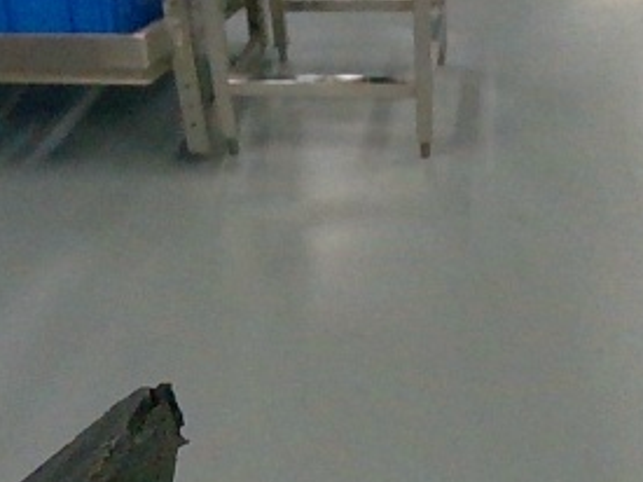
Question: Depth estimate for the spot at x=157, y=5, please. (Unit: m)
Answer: 2.194 meters

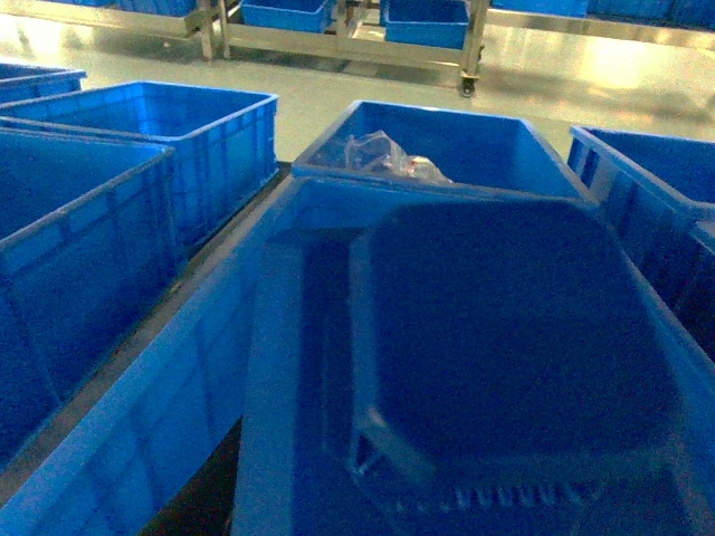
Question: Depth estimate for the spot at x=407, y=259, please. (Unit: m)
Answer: 0.076 meters

